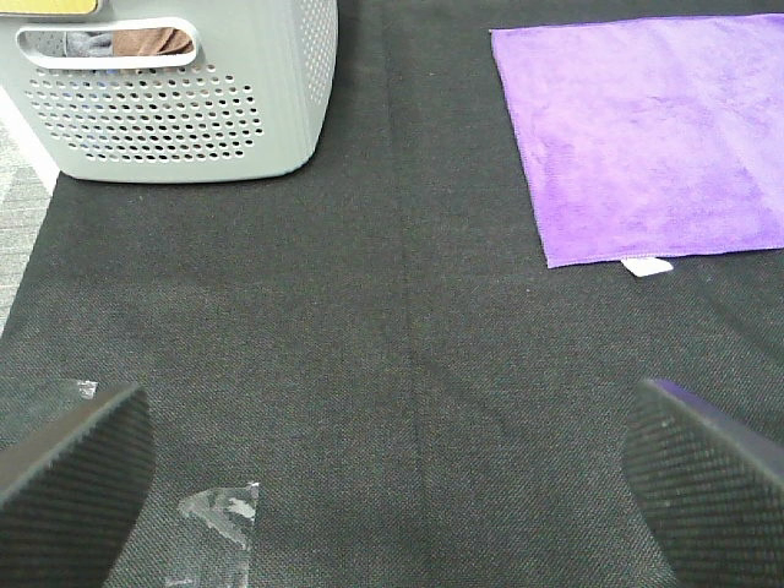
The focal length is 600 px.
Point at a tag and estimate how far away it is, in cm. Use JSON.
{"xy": [644, 266], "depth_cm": 36.1}
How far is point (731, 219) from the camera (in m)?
0.38
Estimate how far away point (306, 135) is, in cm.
40.2
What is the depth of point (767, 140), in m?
0.42
